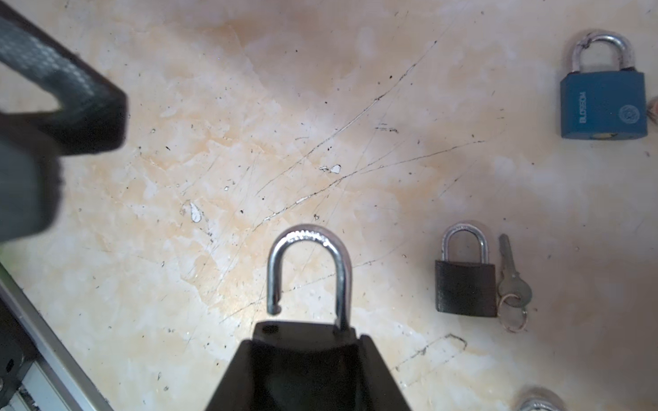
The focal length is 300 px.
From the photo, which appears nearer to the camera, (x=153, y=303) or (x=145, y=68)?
(x=153, y=303)

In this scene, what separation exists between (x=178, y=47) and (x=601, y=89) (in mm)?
309

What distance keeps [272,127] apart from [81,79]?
0.555ft

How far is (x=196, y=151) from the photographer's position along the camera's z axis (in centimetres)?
24.1

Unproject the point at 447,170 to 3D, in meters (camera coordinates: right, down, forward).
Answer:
(0.077, -0.022, 0.207)

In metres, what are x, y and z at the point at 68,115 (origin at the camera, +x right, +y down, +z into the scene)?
(-0.065, -0.021, 0.068)

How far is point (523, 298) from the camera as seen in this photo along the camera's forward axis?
189mm

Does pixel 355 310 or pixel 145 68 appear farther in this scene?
pixel 145 68

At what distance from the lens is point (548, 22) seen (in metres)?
0.206

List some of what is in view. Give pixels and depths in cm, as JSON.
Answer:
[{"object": "black padlock", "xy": [303, 383], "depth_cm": 8.8}]

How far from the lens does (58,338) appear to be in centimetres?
24.9

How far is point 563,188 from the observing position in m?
0.195

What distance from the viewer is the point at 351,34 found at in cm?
22.8

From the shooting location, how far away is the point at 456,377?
0.195 m

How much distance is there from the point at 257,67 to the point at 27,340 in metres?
0.301

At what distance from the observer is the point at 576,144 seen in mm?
196

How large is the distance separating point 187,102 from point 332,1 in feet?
0.475

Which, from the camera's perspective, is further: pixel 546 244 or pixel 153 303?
pixel 153 303
